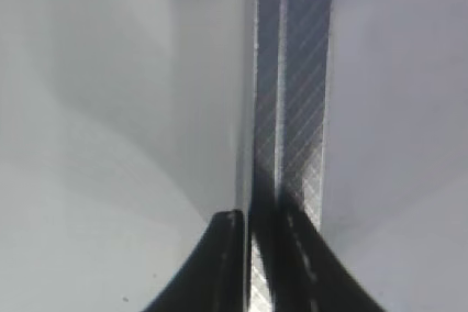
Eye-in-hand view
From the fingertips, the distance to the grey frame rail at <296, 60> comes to 5 centimetres.
